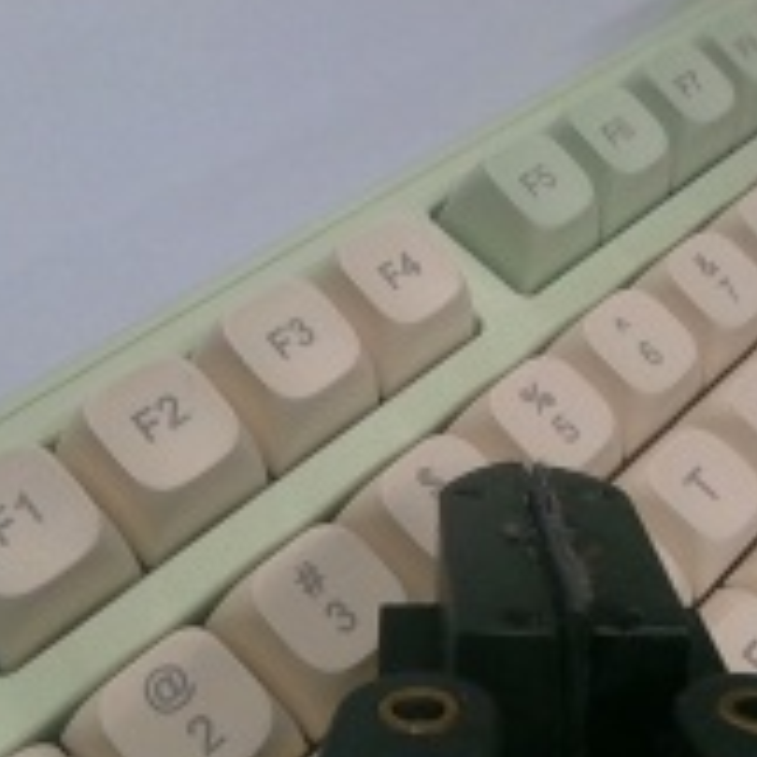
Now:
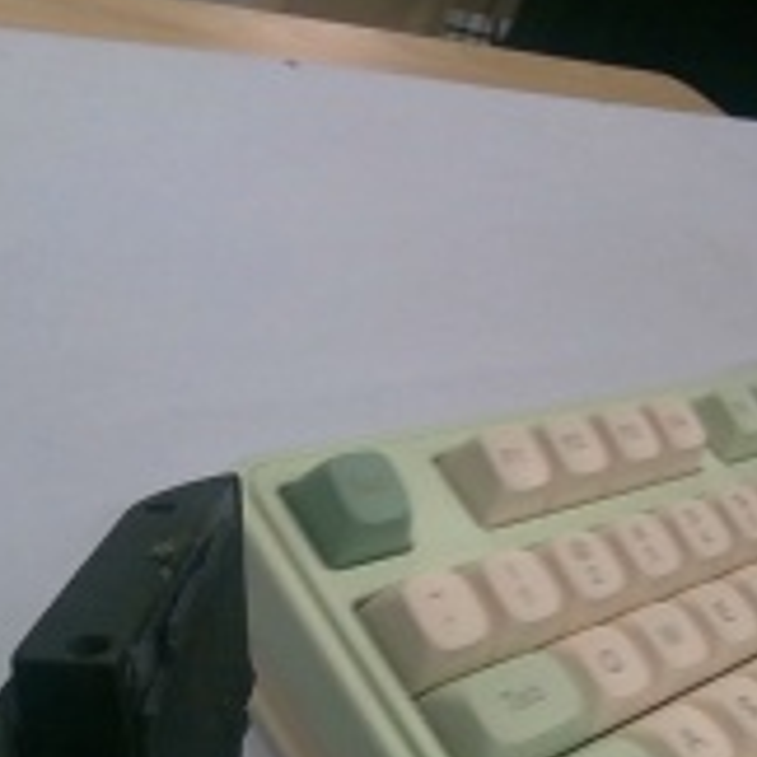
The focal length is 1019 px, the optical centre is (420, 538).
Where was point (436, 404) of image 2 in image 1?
[66, 302]
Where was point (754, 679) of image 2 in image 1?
out of view
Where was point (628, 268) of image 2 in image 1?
out of view
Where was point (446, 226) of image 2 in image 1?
out of view
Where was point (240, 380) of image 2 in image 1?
out of view
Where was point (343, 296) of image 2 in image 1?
out of view
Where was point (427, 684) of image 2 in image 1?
out of view
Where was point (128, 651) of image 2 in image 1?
on the gripper
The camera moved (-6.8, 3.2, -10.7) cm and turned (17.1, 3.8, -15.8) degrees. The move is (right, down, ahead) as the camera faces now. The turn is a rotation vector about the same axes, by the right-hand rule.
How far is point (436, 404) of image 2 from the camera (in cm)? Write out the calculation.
In image 1: (66, 302)
Lens distortion: small
With the camera's turn undone = (66, 302) rotated by (-17.1, -3.8, 15.8) degrees = (40, 510)
Parallax in x = 40 - 436 = -396 px
Pixels from centre = 40 - 420 = -380 px
Depth = (focal length * move right - pixels from centre * move ahead) / parallax = (1019 * (-6.8) - (-380) * (-10.7)) / (-396) = (-6929.2 - 4066) / (-396) = -10995.2 / (-396) = 27.8 cm
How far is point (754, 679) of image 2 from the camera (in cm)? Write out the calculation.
In image 1: out of view, so can't triangulate
Estimated depth: about 19.8 cm
